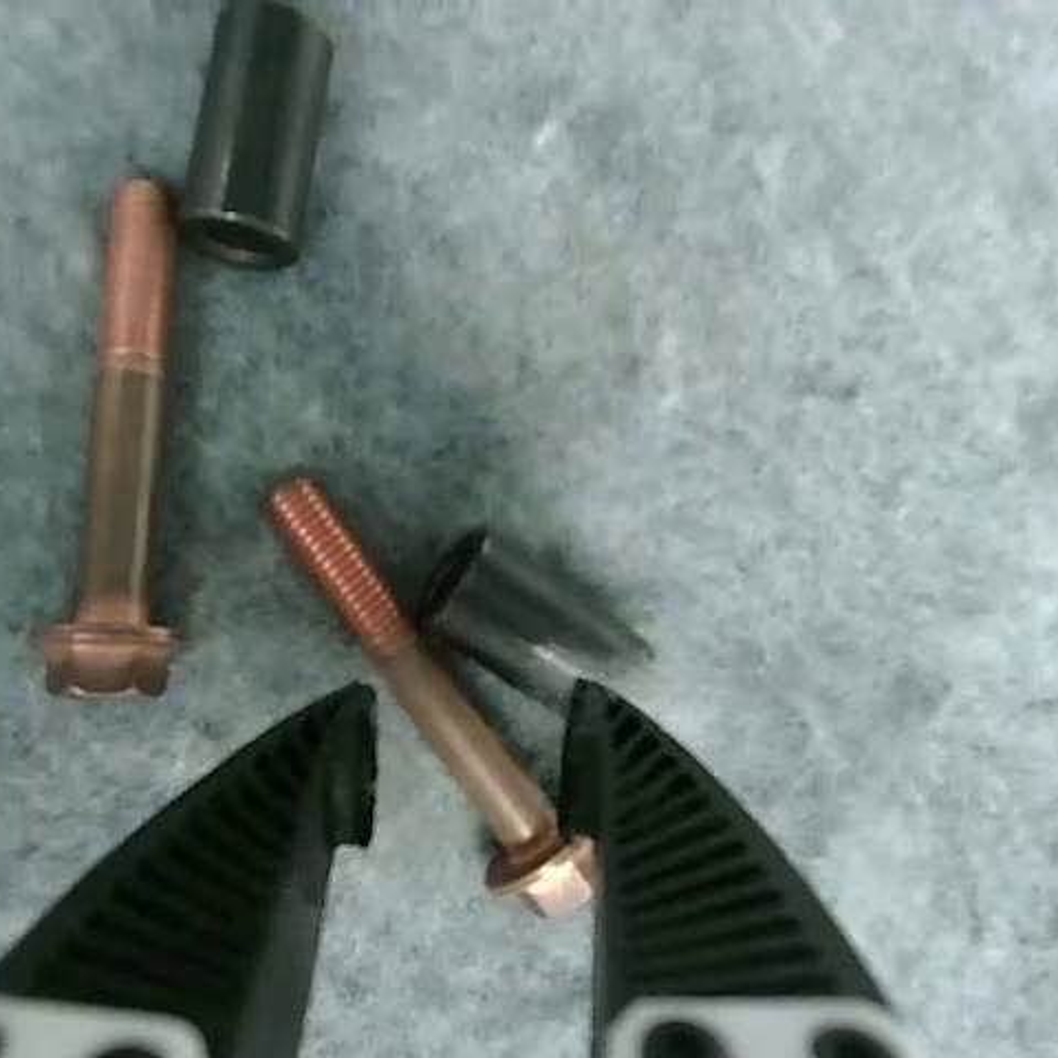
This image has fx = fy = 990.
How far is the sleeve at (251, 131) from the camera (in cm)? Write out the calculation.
Actual size ~ 1.7 cm
Opposite edges: (196, 121), (315, 144)
Size in the image = sqrt((315 - 196)**2 + (144 - 121)**2) = 121 px
Depth = focal length * actual size / size in the image = 990 * 1.7 / 121 = 13.9 cm
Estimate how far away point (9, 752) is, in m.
0.134
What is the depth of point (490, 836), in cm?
15.1
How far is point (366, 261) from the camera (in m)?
0.154
